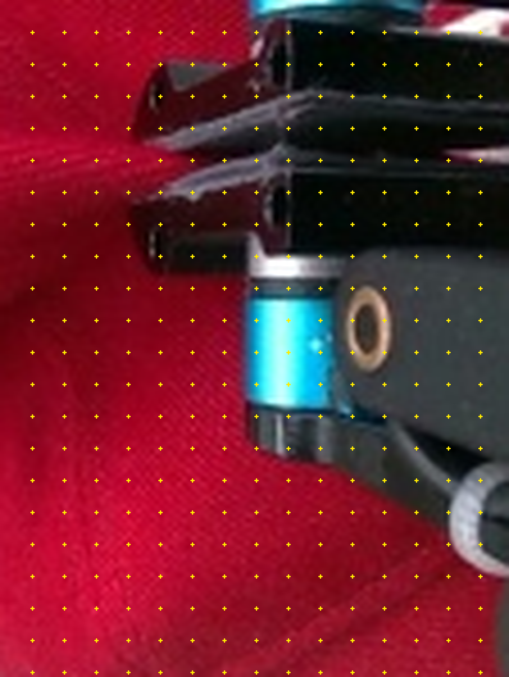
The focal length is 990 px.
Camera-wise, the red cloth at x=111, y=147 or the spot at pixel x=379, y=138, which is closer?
the spot at pixel x=379, y=138
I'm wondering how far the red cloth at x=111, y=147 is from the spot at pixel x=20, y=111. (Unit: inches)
0.7 inches
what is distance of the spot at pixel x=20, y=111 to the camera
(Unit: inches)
4.8 inches
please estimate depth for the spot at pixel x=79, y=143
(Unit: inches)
4.5 inches
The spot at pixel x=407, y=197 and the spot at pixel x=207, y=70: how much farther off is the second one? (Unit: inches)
0.8 inches
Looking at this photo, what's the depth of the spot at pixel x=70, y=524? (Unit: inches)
5.6 inches
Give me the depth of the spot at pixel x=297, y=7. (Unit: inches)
3.3 inches
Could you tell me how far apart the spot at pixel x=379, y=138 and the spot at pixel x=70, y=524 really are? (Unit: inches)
3.2 inches
